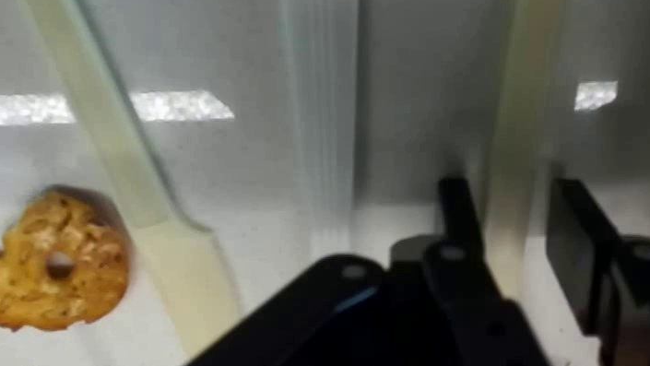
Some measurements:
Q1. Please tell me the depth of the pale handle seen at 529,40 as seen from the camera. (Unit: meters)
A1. 0.148 meters, roughly.

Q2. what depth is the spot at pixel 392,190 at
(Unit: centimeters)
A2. The camera is 16.4 centimeters from the spot at pixel 392,190.

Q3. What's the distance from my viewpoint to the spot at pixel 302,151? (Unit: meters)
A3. It's about 0.159 meters away.

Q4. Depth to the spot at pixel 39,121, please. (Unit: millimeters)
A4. About 154 millimeters from the camera.

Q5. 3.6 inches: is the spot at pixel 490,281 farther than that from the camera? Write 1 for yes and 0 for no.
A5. 1

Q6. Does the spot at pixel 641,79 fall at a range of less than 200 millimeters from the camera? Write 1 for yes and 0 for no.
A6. 1

